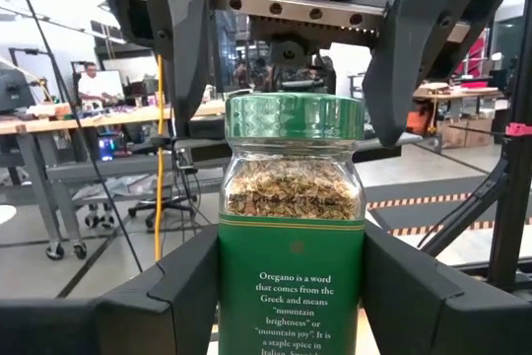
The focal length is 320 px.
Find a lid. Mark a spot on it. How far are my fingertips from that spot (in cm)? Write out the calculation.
Where the fingertips would meet: pixel (289, 236), depth ≈ 11.0 cm
Lid: pixel (278, 114), depth ≈ 8.4 cm
Ahead = object depth - fingertip depth = 8.4 - 11.0 = -2.6 cm
Right of the fingertips ≈ -0.5 cm
Down from the fingertips ≈ -3.6 cm
Distance = √(ahead² + right² + down²) = √((-2.6)² + (-0.5)² + (-3.6)²) = 4.5 cm
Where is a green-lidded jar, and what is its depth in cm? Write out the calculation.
Location: (293, 203)
Edge pixels: (220, 223), (364, 223)
Size in pixels = 364 - 220 = 144 px
Actual size ≈ 4.1 cm
Depth = focal length · actual size / size in pixels = 320 · 4.1 / 144 = 9.1 cm
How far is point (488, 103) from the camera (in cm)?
433.3
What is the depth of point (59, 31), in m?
4.274
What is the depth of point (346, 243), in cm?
8.7
